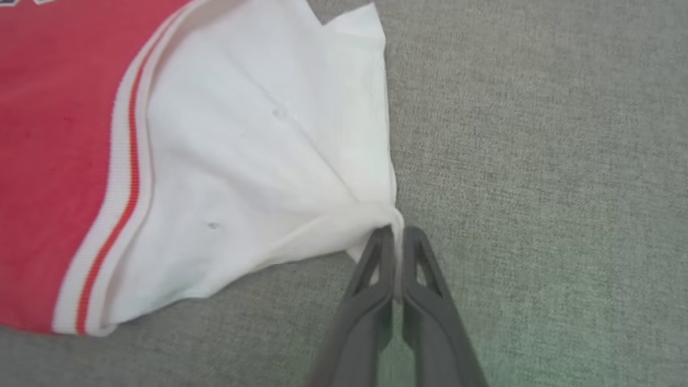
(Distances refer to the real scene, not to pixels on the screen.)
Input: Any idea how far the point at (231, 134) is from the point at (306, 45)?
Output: 0.044 metres
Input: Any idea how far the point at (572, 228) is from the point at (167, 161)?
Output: 0.135 metres
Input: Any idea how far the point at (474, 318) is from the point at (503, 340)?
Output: 0.010 metres
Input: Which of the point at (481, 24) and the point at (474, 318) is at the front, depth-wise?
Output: The point at (474, 318)
